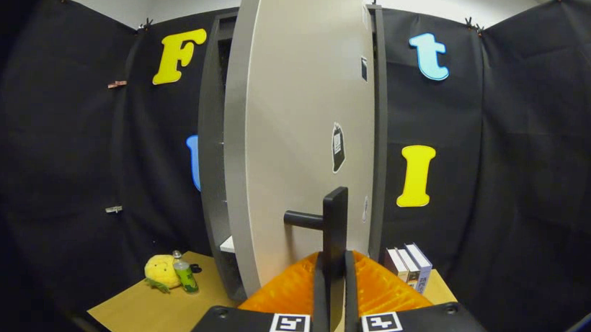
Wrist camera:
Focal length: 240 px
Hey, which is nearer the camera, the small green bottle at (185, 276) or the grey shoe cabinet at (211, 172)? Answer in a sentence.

Comparing how far the small green bottle at (185, 276) and the grey shoe cabinet at (211, 172) are from the camera, the nearer is the grey shoe cabinet.

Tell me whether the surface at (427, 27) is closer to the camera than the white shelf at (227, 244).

no

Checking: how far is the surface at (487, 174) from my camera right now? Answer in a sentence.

The distance from the camera to the surface at (487, 174) is 75.1 centimeters.

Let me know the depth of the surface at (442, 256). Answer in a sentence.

The surface at (442, 256) is at a depth of 83.7 centimeters.

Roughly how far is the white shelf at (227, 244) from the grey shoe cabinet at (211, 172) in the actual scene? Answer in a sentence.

The distance from the white shelf at (227, 244) to the grey shoe cabinet at (211, 172) is 20.2 centimeters.

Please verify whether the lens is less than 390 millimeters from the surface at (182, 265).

no

